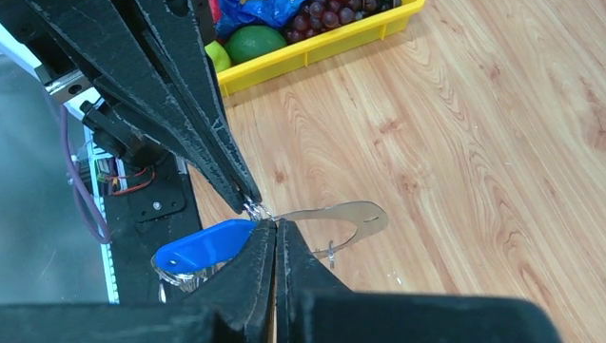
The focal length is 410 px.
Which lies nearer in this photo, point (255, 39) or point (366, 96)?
point (255, 39)

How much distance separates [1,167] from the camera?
0.55m

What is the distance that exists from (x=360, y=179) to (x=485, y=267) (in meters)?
0.18

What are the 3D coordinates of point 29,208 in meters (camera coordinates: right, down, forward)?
(-0.371, 0.050, 0.524)

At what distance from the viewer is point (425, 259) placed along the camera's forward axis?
50.5 centimetres

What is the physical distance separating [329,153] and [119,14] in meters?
0.45

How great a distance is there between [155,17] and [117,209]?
0.45 meters

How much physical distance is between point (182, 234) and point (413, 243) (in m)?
0.29

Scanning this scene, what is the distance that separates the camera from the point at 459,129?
575 millimetres

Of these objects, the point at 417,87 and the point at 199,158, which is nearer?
the point at 199,158

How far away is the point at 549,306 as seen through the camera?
0.48 metres

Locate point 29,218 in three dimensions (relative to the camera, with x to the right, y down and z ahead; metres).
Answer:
(-0.367, 0.062, 0.518)

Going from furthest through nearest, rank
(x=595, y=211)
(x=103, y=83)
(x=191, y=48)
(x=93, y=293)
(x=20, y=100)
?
(x=20, y=100) > (x=595, y=211) > (x=93, y=293) > (x=103, y=83) > (x=191, y=48)

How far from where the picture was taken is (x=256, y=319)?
0.07 metres

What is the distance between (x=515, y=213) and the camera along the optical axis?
0.53 metres

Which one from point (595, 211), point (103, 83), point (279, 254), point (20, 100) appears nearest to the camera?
point (279, 254)

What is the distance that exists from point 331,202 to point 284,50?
0.698ft

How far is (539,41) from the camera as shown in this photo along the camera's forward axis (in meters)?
0.64

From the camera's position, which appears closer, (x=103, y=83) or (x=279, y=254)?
(x=279, y=254)

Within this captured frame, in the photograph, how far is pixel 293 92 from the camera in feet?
1.97

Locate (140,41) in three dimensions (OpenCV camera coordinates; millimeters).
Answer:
(-53, -42, 130)

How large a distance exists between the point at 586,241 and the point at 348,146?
1.020ft

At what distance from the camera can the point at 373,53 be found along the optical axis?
2.051 ft
